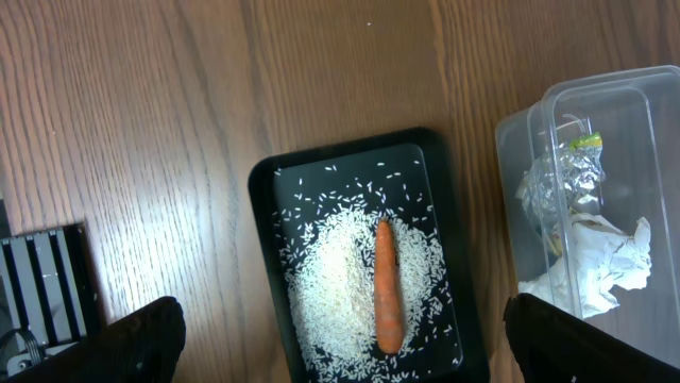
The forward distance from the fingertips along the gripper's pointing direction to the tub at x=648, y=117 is 24.9 cm.
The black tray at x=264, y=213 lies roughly 26.4 cm from the fingertips.
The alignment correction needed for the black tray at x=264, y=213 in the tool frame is 7.9 cm left and 9.9 cm down.
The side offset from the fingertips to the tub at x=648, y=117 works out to 28.7 cm right.
